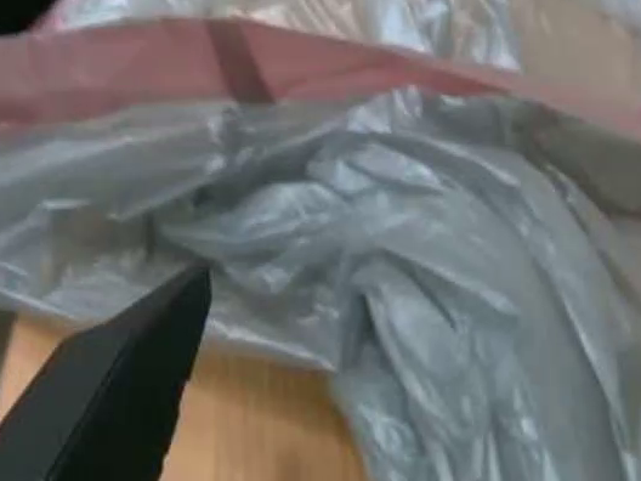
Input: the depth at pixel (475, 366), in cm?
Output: Approx. 13.2cm
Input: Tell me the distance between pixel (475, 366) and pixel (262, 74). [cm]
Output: Approx. 10.3cm
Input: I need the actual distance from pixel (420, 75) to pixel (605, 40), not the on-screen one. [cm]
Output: Approx. 14.5cm
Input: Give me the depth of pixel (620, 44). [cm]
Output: Approx. 27.0cm
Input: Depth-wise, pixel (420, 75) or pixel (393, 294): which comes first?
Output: Pixel (393, 294)
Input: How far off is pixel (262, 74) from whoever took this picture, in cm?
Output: Approx. 19.4cm
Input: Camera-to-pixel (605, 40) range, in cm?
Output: Approx. 27.2cm
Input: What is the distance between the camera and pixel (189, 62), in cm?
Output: Approx. 19.9cm
